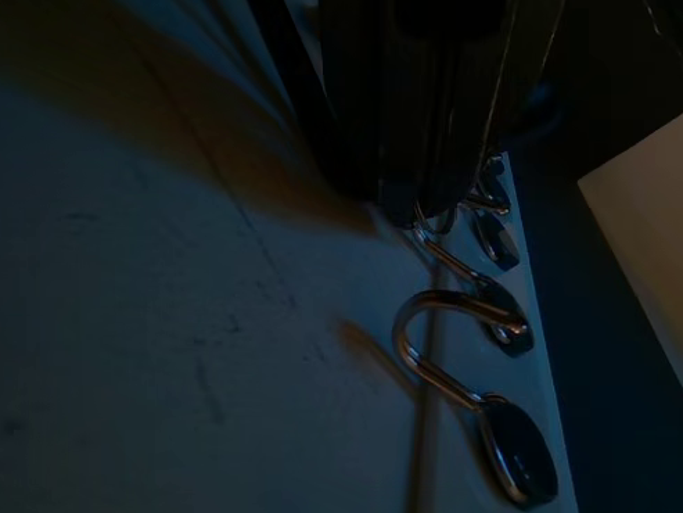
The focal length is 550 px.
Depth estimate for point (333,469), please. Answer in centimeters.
The camera is 7.2 cm from point (333,469).
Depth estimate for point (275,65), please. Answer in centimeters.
The camera is 11.3 cm from point (275,65).
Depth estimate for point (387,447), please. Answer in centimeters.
The camera is 7.7 cm from point (387,447).
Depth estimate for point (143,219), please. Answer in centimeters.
The camera is 7.1 cm from point (143,219).
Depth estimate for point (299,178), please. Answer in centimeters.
The camera is 10.2 cm from point (299,178).
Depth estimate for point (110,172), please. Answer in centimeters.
The camera is 7.3 cm from point (110,172).
